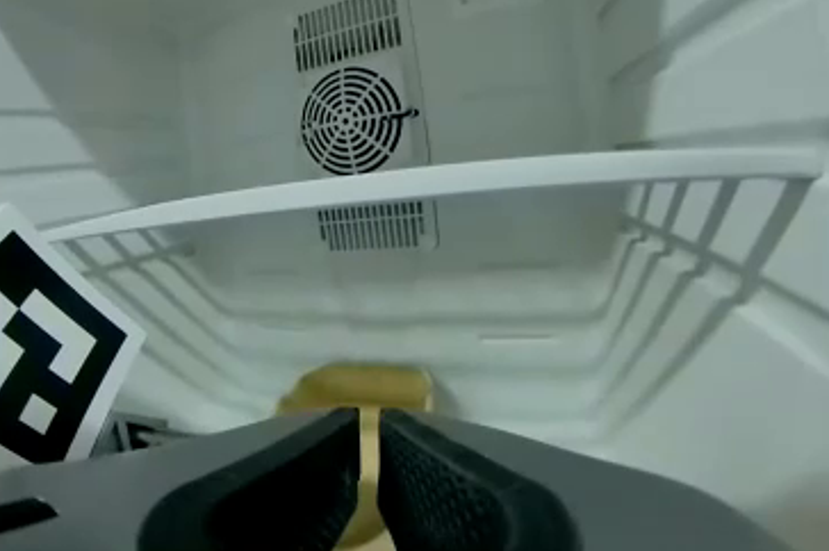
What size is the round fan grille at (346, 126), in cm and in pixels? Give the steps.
Actual span ≈ 8.4 cm
Endpoints: (314, 159), (391, 82)
Span in pixels = √((391 - 314)² + (159 - 82)²) = 109 px
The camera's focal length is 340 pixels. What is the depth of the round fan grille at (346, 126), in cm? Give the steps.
Depth = focal length × actual span / span in pixels = 340 × 8.4 / 109 = 26.2 cm
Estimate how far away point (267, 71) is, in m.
0.273
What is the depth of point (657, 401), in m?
0.130
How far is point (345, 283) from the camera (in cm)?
29.6
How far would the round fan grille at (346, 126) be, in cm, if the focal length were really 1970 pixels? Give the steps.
Depth = focal length × actual span / span in pixels = 1970 × 8.4 / 109 = 151.8 cm
